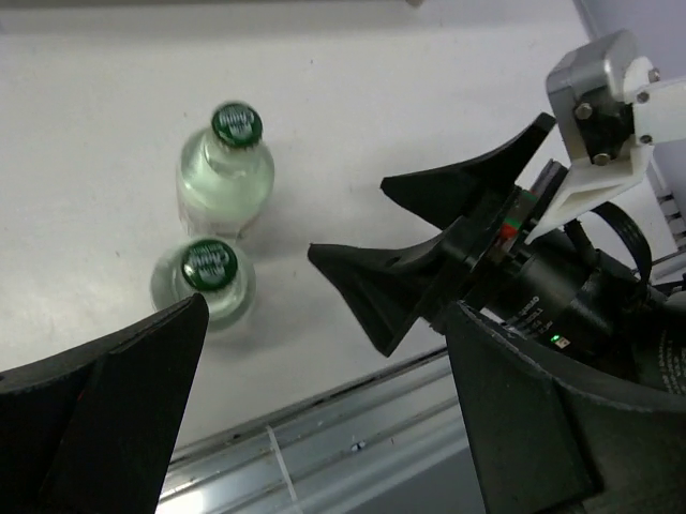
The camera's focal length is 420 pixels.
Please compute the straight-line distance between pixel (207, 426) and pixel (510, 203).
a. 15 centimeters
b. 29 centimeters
b. 29 centimeters
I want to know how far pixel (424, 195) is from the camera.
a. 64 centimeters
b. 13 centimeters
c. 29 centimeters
c. 29 centimeters
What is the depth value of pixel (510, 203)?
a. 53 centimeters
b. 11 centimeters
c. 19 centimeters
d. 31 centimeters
c. 19 centimeters
